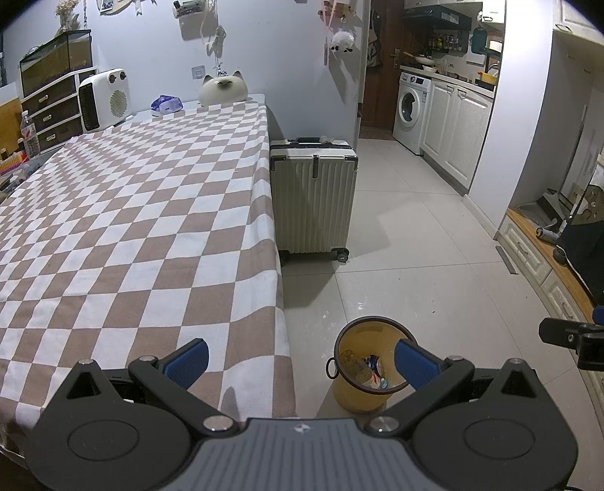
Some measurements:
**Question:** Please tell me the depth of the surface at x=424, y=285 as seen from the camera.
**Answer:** About 1.26 meters from the camera.

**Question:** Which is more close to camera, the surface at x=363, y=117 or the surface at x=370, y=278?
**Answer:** The surface at x=370, y=278 is closest.

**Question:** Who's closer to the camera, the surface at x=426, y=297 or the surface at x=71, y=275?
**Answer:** Closer: the surface at x=71, y=275

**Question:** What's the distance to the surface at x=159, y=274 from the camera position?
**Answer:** Its depth is about 0.24 meters.

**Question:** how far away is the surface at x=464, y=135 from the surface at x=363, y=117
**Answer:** I get 1.54 meters.

